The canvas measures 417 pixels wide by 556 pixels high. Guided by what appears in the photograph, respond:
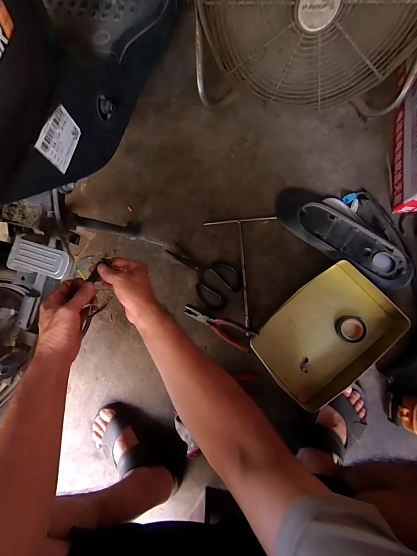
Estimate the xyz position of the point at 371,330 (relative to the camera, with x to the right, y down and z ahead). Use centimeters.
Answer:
(41.2, 13.2, 62.0)

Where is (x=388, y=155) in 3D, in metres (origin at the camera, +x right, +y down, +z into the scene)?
(0.495, -0.337, 0.673)

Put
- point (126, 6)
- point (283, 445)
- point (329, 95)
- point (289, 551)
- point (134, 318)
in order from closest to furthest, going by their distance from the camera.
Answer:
point (289, 551) → point (283, 445) → point (134, 318) → point (126, 6) → point (329, 95)

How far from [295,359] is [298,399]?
0.307 ft

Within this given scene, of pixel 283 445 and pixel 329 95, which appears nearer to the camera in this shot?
pixel 283 445

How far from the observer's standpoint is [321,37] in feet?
1.562

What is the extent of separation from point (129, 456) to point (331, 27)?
3.138 ft

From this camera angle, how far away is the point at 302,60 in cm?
51.8

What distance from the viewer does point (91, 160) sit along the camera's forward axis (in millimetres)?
449

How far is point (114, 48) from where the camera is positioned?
453 millimetres

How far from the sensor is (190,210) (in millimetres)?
684

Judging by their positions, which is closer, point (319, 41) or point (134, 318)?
point (134, 318)

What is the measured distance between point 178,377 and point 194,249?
0.399m

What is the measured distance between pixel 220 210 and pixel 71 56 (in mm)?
416

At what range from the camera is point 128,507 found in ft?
1.501

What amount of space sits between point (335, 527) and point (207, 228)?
0.594 m

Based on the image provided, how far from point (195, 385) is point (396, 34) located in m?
0.713

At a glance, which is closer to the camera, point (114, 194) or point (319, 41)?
point (319, 41)

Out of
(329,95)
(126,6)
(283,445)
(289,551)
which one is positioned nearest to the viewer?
(289,551)

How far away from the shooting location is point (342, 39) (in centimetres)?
47.4

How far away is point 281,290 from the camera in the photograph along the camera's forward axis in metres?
0.600

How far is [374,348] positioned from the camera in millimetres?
589

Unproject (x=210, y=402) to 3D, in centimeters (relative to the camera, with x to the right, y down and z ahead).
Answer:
(0.2, 15.8, 31.1)
